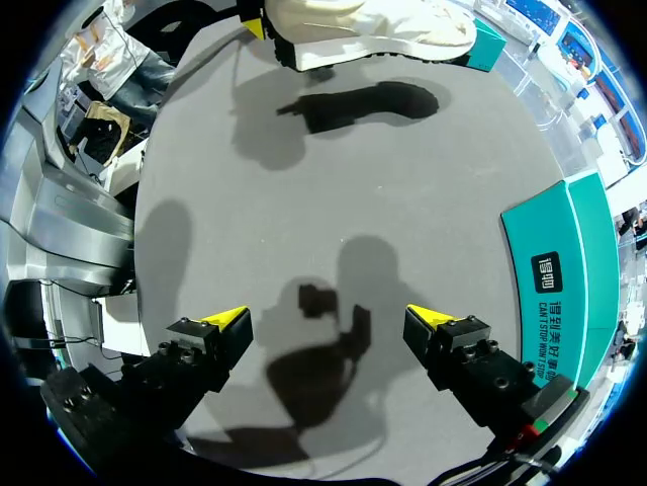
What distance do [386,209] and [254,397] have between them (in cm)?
31.1

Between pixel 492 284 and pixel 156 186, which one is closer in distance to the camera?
pixel 492 284

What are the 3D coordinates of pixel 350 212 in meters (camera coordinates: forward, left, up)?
(0.268, -0.028, 0.026)

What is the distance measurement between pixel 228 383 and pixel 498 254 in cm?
43.2

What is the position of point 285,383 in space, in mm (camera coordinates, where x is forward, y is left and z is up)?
(219, 54, -190)

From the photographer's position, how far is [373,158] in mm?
285

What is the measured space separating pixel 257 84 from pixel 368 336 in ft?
1.532

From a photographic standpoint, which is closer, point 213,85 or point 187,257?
point 187,257

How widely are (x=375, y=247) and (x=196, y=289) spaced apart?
246 mm

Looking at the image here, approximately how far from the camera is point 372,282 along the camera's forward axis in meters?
0.248

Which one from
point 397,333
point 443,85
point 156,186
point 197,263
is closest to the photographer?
point 397,333

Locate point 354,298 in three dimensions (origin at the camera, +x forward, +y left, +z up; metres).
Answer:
(0.244, -0.031, -0.077)

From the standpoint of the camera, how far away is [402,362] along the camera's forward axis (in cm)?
22.3

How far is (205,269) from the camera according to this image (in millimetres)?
254

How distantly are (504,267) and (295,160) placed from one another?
1.169 feet

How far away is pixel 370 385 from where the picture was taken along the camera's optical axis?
21.7cm

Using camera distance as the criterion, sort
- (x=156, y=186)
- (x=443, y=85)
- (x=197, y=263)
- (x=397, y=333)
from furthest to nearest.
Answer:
(x=443, y=85)
(x=156, y=186)
(x=197, y=263)
(x=397, y=333)

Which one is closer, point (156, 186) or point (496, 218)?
point (496, 218)

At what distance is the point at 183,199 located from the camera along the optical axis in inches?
10.96

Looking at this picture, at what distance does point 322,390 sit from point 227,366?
0.661 ft

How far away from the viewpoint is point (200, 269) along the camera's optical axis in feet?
0.833

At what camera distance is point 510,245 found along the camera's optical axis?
24.9 cm

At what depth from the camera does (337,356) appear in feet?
0.747
